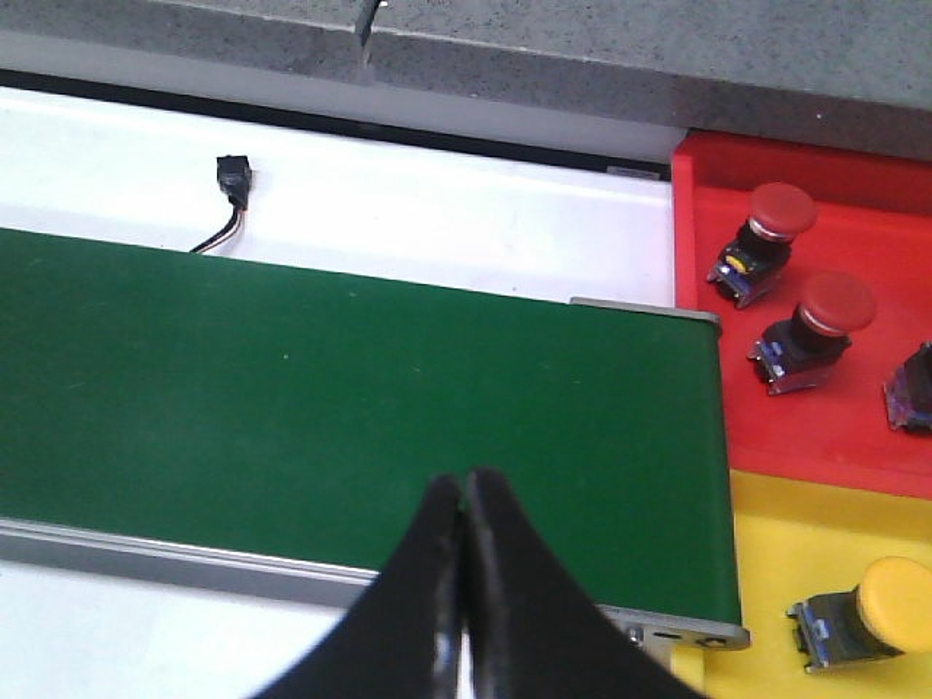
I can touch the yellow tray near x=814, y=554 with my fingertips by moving 177 mm to the right, 166 mm down and 212 mm forward.
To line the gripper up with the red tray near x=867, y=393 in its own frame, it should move 234 mm to the right and 112 mm down.
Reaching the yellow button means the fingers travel 160 mm to the right, 133 mm down and 132 mm forward.
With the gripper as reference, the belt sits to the left.
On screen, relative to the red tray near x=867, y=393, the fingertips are lower.
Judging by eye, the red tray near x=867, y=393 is 426 mm from the camera.
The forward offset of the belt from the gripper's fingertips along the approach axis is 208 mm.
